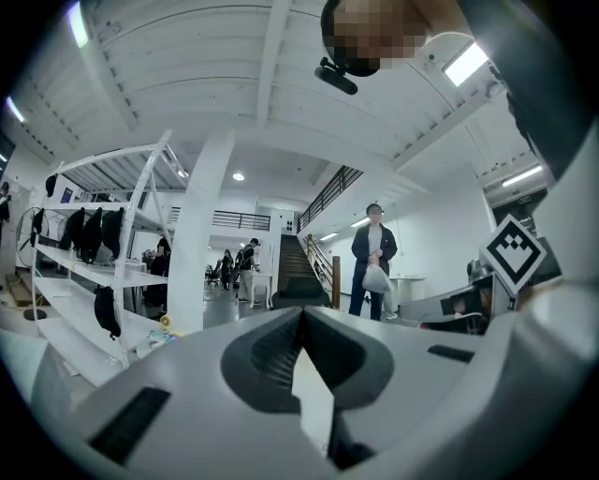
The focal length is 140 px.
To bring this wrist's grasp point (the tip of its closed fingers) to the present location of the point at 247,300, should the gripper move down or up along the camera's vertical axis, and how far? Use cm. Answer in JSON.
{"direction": "down", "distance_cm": 134.8}

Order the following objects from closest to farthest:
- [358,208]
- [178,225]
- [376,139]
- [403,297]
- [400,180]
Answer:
[178,225] < [376,139] < [400,180] < [403,297] < [358,208]

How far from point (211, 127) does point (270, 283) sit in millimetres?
2861

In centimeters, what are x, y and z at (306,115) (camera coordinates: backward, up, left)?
(-128.2, 139.2, -5.5)

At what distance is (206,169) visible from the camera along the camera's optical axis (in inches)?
40.61

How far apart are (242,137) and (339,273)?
123.71 inches

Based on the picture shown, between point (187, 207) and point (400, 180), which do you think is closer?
point (187, 207)

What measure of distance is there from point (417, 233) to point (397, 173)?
1.460 metres

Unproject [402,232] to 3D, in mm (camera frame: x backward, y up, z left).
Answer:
(-2822, 166, -2304)

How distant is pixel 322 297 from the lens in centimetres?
117.4

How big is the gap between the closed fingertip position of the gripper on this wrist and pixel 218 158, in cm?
148.1

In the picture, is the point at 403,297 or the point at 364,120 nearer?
the point at 364,120

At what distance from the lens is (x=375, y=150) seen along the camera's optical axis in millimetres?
1671

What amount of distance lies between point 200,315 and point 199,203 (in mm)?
926

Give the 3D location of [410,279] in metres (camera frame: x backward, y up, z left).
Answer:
(-2.180, -0.728, -1.998)

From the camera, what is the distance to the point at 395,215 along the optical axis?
303.8 cm

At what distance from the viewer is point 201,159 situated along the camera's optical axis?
1.024 metres

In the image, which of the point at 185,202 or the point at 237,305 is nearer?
the point at 185,202

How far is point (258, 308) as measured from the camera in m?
2.677

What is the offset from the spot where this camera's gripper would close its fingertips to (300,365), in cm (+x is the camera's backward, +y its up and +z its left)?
(-38.7, -48.9, 1.1)

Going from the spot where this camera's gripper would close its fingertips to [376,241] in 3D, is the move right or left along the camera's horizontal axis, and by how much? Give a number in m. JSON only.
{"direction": "right", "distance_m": 0.887}

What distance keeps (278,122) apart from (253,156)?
3.967 m

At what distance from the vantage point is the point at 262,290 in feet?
10.608

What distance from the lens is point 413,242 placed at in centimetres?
255.5

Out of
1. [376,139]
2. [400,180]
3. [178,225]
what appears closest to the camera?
[178,225]

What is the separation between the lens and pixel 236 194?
606.3 cm

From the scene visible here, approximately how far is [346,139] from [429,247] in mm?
2464
